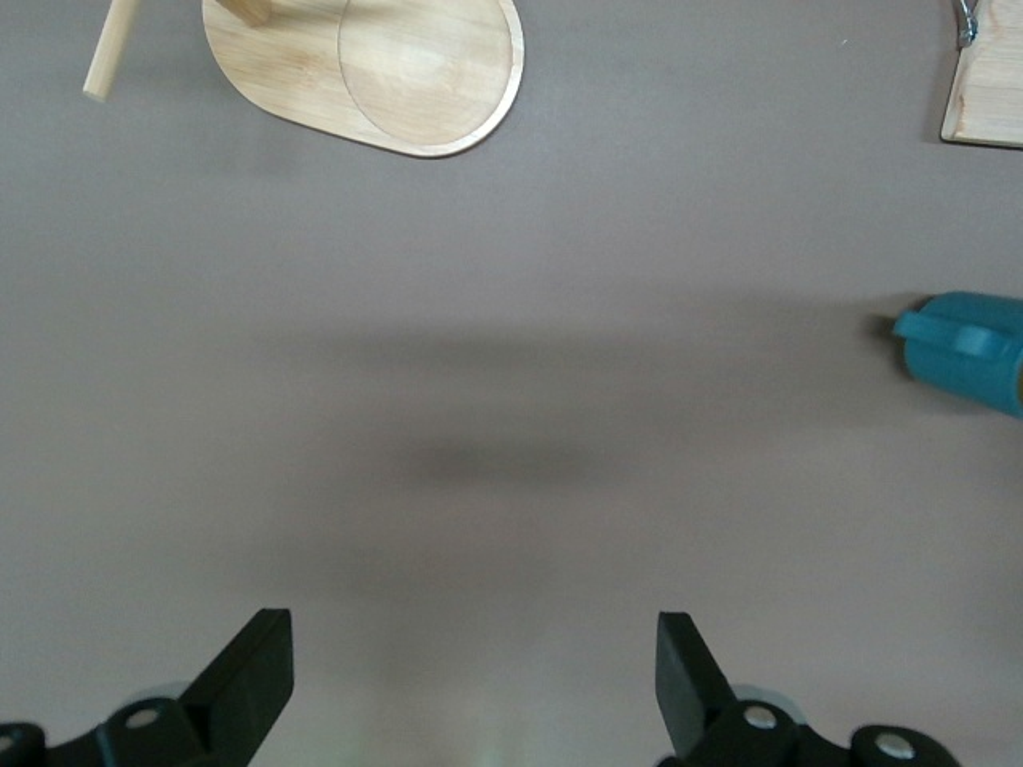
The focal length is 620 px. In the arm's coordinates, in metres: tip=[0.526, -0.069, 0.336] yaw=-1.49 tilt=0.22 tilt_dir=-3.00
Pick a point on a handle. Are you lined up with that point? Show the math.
Handle: pixel (967, 339)
Where the gripper would land: (496, 336)
Gap right in the image ≈ 0.322 m
Gap up in the image ≈ 0.007 m
Image right, in the arm's axes = (cos(yaw), sin(yaw)) = (cos(-1.49), sin(-1.49)) = (0.081, -0.997)
Image up, in the arm's axes = (-sin(yaw), cos(yaw)) = (0.997, 0.081)
Move = gap right × image right + gap up × image up = 0.322 × (0.081, -0.997) + 0.007 × (0.997, 0.081) = (0.033, -0.320) m
Target = tip + move = (0.526, -0.069) + (0.033, -0.320) = (0.559, -0.389) m
Length of the move = √(0.033² + (-0.320)²) = 0.322 m
Lined up (within 0.02 m)? 0.322 ≥ 0.02, so no
